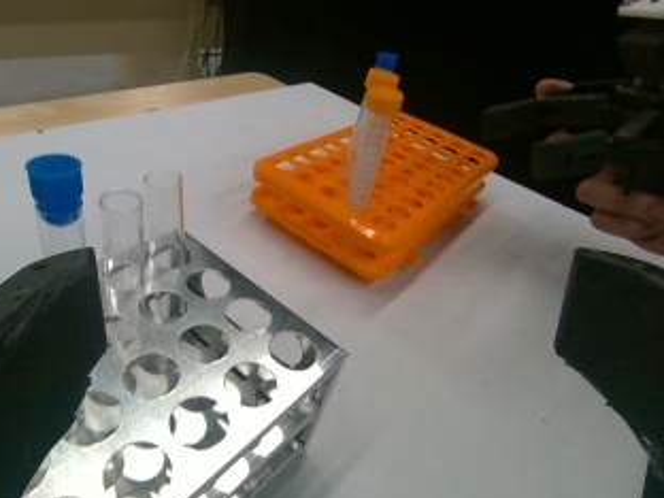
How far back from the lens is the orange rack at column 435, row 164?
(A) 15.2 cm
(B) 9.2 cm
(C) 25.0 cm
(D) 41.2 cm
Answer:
D
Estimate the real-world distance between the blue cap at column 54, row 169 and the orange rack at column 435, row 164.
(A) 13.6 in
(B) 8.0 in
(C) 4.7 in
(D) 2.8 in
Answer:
A
